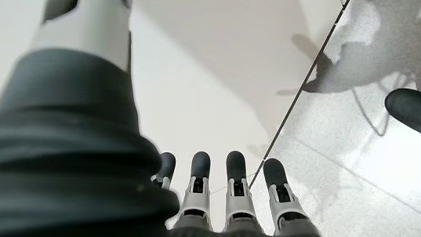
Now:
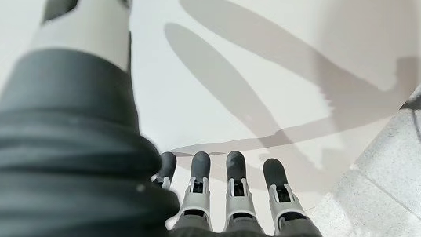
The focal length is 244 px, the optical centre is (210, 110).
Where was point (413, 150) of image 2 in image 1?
[328, 108]
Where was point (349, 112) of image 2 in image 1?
[258, 77]
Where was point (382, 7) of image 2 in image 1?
out of view
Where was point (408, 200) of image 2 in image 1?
[330, 152]
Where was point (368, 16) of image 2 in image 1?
out of view
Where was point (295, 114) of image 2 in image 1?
[200, 80]
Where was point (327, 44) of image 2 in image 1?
[209, 7]
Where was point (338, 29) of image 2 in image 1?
out of view
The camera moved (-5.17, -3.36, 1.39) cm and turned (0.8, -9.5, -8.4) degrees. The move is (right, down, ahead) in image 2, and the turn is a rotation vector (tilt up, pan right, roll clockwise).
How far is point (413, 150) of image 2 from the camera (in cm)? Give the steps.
In image 1: (328, 108)
Lens distortion: too large to triangulate
Depth ~ 54.1 cm
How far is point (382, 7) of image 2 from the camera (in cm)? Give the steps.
In image 1: out of view, so can't triangulate
Depth ~ 24.3 cm
